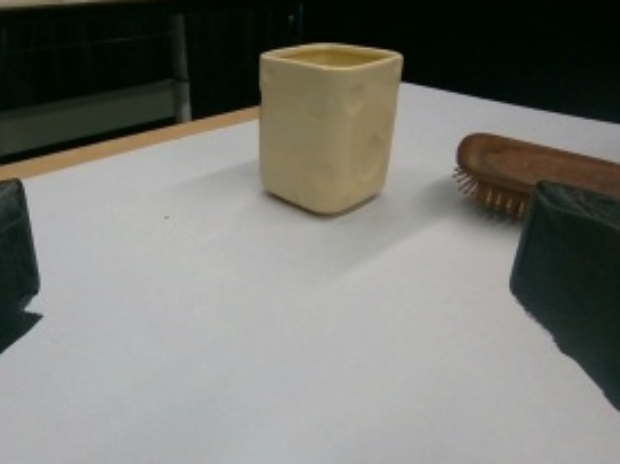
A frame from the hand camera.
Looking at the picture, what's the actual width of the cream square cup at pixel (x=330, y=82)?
about 9.8 centimeters
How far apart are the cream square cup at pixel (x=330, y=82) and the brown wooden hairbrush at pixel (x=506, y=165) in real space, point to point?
about 13.6 centimeters
